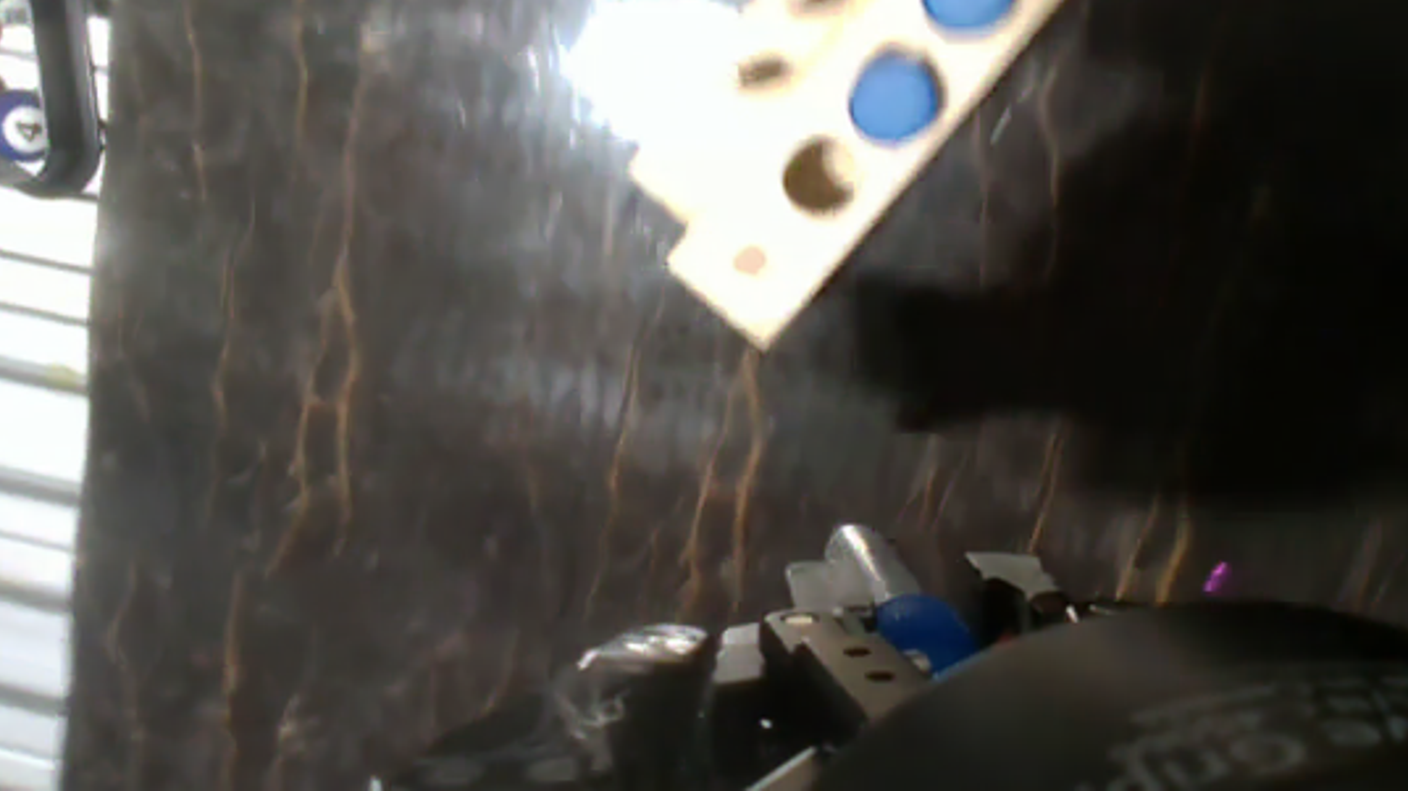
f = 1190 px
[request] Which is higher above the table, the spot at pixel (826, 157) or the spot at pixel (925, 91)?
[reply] It's the spot at pixel (925, 91).
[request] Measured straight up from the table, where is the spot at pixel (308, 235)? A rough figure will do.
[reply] Its height is 0cm.
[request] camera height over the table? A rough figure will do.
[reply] The camera is at 40cm.
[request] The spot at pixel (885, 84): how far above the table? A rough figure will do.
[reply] Its height is 11cm.
